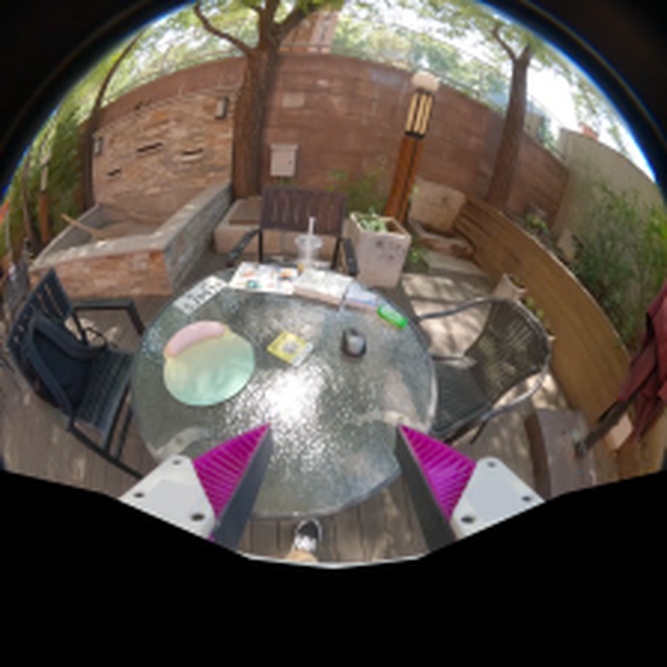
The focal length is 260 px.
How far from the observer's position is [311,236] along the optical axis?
2.752 ft

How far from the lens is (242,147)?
2.40m

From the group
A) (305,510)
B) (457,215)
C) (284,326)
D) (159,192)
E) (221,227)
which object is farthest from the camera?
(457,215)

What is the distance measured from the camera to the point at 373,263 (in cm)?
208.0

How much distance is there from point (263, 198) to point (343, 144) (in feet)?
7.71

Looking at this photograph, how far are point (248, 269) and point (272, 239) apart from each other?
5.593 feet

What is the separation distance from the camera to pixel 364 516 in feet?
3.22

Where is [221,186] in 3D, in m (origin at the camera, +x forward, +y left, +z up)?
(2.611, 1.375, 1.799)

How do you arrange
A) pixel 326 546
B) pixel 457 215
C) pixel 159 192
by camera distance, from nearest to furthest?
pixel 326 546 < pixel 159 192 < pixel 457 215

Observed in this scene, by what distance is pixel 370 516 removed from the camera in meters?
0.98

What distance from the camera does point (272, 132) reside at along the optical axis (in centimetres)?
256.7

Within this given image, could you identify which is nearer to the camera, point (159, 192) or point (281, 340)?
point (281, 340)

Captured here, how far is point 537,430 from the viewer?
1.24 m

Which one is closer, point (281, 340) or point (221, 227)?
point (281, 340)

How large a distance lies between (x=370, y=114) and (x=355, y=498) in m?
3.81

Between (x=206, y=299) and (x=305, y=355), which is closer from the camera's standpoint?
(x=305, y=355)

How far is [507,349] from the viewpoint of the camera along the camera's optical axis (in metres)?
0.98

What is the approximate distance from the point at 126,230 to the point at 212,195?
4.978ft

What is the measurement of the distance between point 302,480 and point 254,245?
2.33m

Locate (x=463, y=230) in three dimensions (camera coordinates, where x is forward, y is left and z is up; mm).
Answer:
(3330, -1924, 1518)

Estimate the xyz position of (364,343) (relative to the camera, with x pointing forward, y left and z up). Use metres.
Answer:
(0.653, -0.078, -0.028)

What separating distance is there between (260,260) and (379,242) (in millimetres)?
949

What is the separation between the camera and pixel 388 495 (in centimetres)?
106.5
